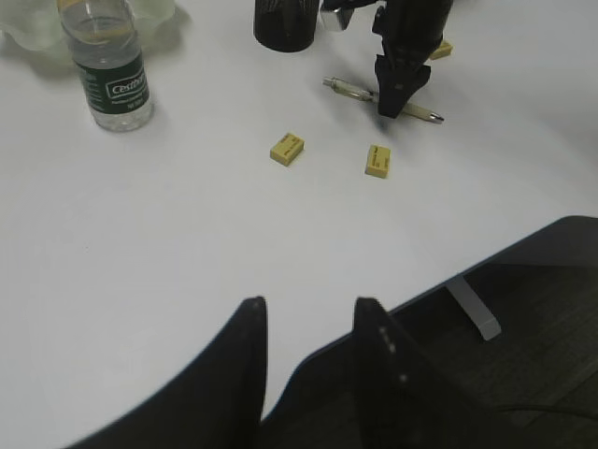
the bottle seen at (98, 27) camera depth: 0.378m.
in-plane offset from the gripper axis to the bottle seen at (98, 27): Left by 0.168m, up by 0.077m.
